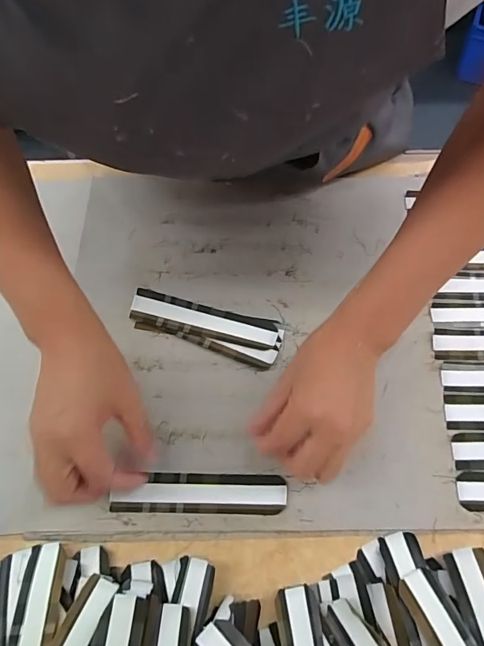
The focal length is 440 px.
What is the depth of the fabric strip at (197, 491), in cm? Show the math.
Edge pixels: (113, 494), (288, 496)
Physical size ≈ 14.5 cm
Size in the image = √((288 − 113)² + (496 − 494)²) = 175 px
Distance from the camera = focal length × physical size ÷ size in the image = 440 × 14.5 ÷ 175 = 36.5 cm
